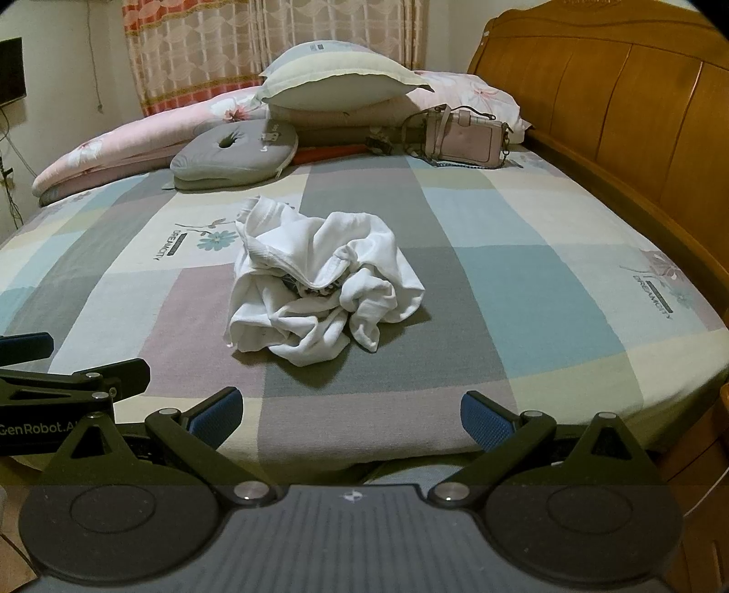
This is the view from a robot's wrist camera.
quick q: the point at <515, 156> farther from cam than the point at <183, 505>? Answer: yep
What's the range from the camera to the point at <545, 537>? No need to be exact. Answer: Looks like 39 millimetres.
Is it more than 200 millimetres from the camera to the point at <324, 481>? Answer: yep
depth from camera for the point at <531, 49>
No need to be exact. Answer: The depth is 862 millimetres.
Distance of the point at <476, 167> from the lens? No need to be exact. Answer: Around 762 millimetres.
